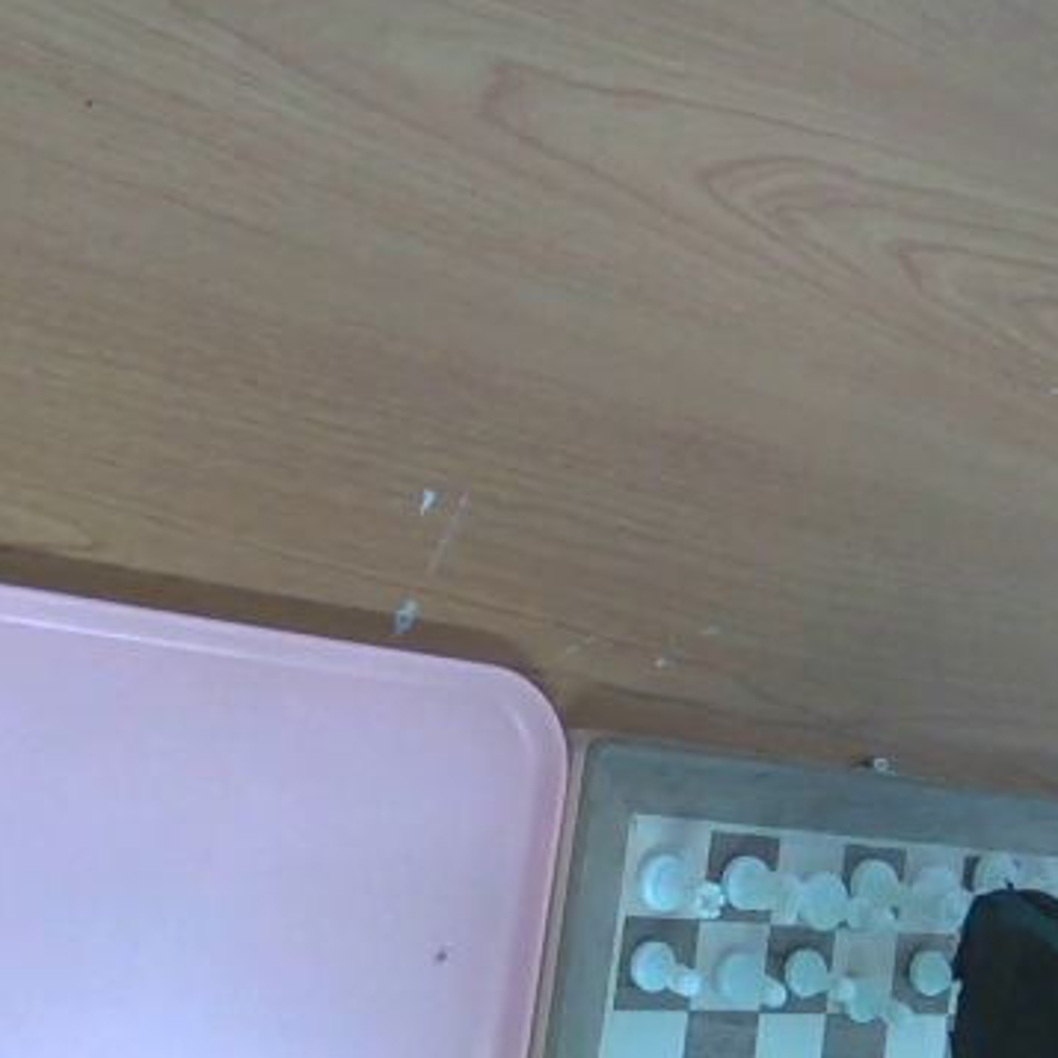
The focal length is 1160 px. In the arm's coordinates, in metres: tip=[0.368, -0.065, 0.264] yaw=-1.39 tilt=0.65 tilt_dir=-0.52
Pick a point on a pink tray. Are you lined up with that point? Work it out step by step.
Pink tray: pixel (208, 878)
Spot straight below the gripper: (28, 713)
Gap right in the picture ≈ 0.052 m
Gap up in the picture ≈ -0.050 m
Picture right, in the arm's axes = (cos(yaw), sin(yaw)) = (cos(-1.39), sin(-1.39)) = (0.180, -0.984)
Picture up, in the arm's axes = (-sin(yaw), cos(yaw)) = (0.984, 0.180)
Move = gap right × picture right + gap up × picture up = 0.052 × (0.180, -0.984) + (-0.050) × (0.984, 0.180) = (-0.040, -0.060) m
Goal = tip + move = (0.368, -0.065) + (-0.040, -0.060) = (0.328, -0.125) m
Distance to move = √((-0.040)² + (-0.060)²) = 0.072 m
Lined up (within 0.02 m)? 0.072 ≥ 0.02, so no
